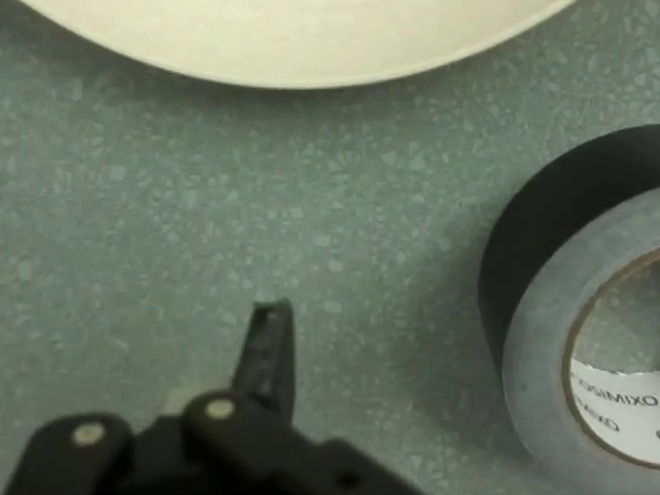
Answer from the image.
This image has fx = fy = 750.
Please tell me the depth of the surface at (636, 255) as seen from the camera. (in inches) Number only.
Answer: 8.2
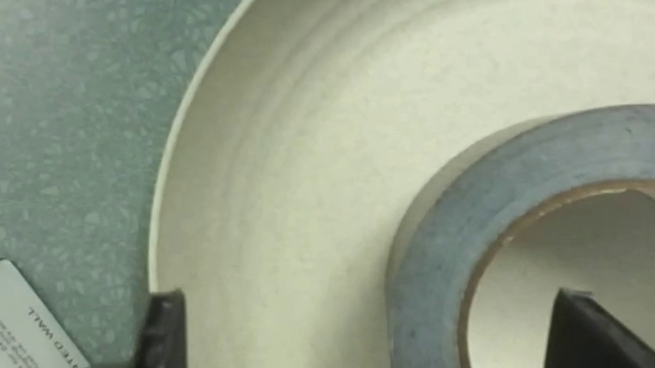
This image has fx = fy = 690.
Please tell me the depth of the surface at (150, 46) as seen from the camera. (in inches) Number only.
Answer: 9.6
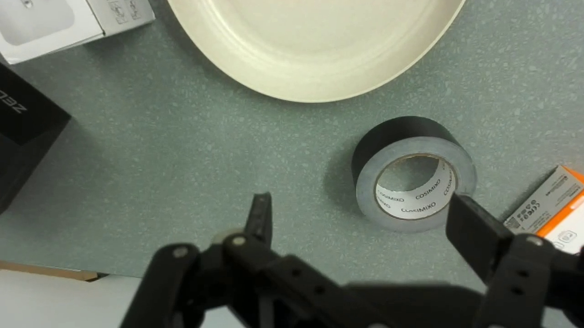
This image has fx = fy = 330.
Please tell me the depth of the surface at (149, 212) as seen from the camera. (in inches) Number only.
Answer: 17.6
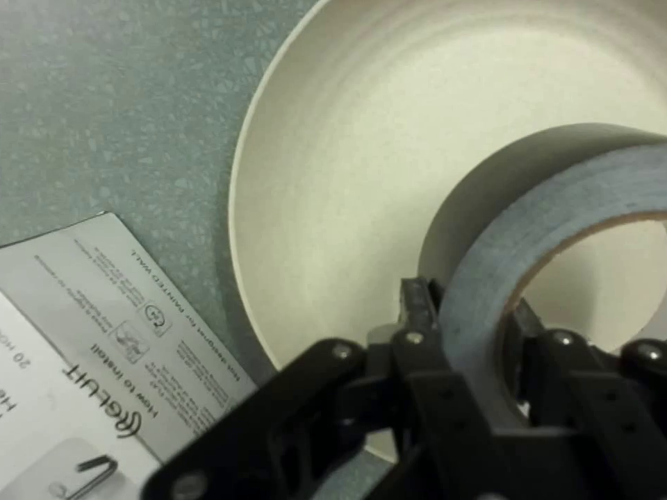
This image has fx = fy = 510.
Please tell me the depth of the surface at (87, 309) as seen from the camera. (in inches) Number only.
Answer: 8.2
